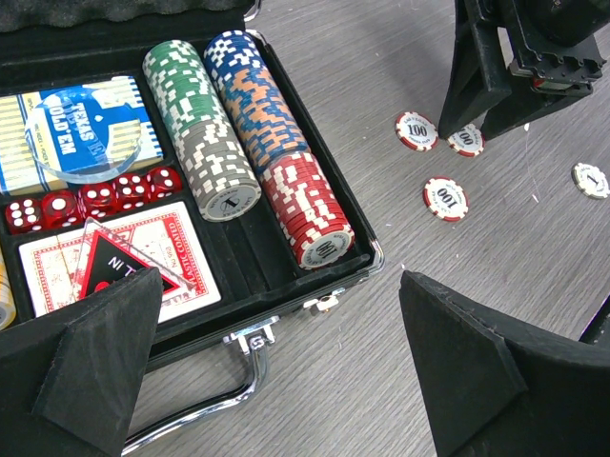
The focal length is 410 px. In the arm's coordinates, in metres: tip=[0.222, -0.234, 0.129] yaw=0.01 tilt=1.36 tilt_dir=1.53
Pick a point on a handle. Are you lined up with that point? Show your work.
Handle: at (254, 338)
Going straight down, the gripper lands at: (244, 333)
Offset right in the picture ≈ 0.006 m
Offset up in the picture ≈ -0.001 m
Picture right, in the arm's axes = (cos(yaw), sin(yaw)) = (cos(0.01), sin(0.01)) = (1.000, 0.010)
Picture up, in the arm's axes = (-sin(yaw), cos(yaw)) = (-0.010, 1.000)
Move = offset right × picture right + offset up × picture up = 0.006 × (1.000, 0.010) + (-0.001) × (-0.010, 1.000) = (0.006, -0.001) m
New position = tip + move = (0.222, -0.234) + (0.006, -0.001) = (0.228, -0.235) m
Length of the move = √(0.006² + (-0.001)²) = 0.006 m
Lined up (within 0.02 m)? 0.006 < 0.02, so yes
